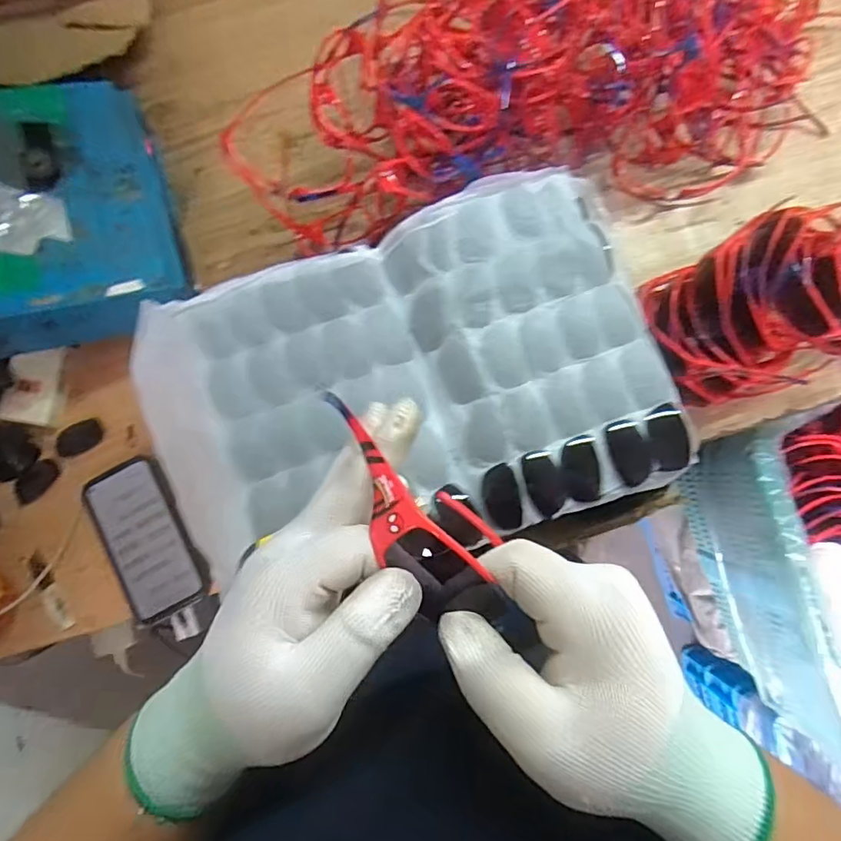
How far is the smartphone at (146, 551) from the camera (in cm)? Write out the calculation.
Edge pixels: (112, 468), (178, 610)
Real size parallel to the image plane ≈ 16.0 cm
Apparent size = √((178 - 112)² + (610 - 468)²) = 157 px
Focal length ≈ 530 px
Depth = focal length × real size / apparent size = 530 × 16.0 / 157 = 54.0 cm
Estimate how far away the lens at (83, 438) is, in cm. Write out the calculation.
Edge pixels: (56, 451), (103, 426)
Real size parallel to the image plane ≈ 5.7 cm
Apparent size = √((103 - 56)² + (451 - 426)²) = 53 px
Depth = focal length × real size / apparent size = 530 × 5.7 / 53 = 57.0 cm
